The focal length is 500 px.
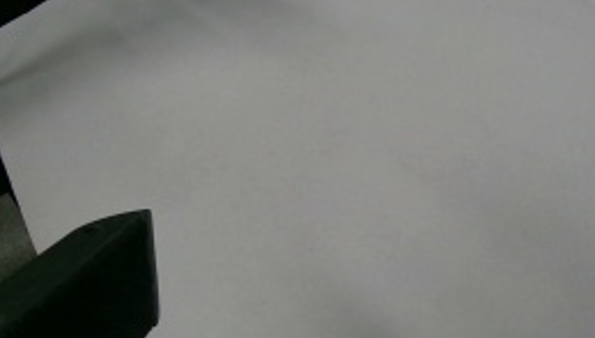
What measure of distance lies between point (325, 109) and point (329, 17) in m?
0.088

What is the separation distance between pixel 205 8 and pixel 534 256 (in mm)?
314

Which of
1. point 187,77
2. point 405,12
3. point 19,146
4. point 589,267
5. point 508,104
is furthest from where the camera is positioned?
point 19,146

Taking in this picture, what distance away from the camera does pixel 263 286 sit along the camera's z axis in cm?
19.5

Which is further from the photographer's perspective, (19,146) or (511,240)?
(19,146)

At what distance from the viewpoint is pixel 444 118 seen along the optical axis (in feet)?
0.711

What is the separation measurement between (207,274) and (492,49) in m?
0.168

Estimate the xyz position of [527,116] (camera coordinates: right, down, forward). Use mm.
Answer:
(95, -22, 200)

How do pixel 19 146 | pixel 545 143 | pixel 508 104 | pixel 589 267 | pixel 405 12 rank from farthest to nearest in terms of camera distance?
pixel 19 146 > pixel 405 12 > pixel 508 104 > pixel 545 143 > pixel 589 267

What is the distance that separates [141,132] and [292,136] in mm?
105

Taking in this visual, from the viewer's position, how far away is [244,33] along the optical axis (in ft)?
1.113

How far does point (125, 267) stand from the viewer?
8.6cm

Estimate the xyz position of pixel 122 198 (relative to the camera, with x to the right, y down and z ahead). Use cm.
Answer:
(-8.9, 1.6, 26.7)

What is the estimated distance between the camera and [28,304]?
0.065 metres

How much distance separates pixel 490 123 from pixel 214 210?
129 millimetres

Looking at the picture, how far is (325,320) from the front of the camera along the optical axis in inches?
6.86

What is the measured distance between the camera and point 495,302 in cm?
15.4

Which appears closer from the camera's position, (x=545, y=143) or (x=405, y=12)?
(x=545, y=143)

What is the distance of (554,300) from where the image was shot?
0.146 meters

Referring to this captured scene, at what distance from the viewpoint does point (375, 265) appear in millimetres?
181

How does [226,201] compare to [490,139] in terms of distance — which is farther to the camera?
[226,201]

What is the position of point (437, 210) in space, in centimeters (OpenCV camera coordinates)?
(5.4, 1.6, 18.6)

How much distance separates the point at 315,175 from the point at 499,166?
0.258ft
